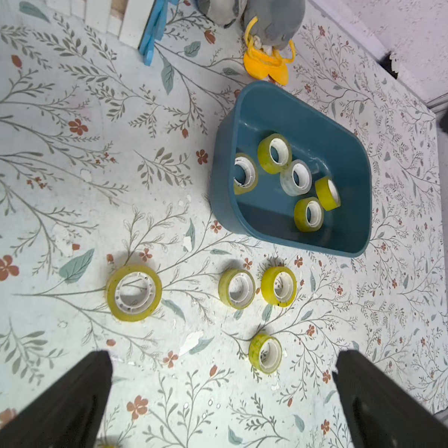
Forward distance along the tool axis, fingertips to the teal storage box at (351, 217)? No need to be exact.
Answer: 29 cm
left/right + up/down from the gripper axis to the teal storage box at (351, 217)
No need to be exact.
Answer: right 19 cm, down 8 cm
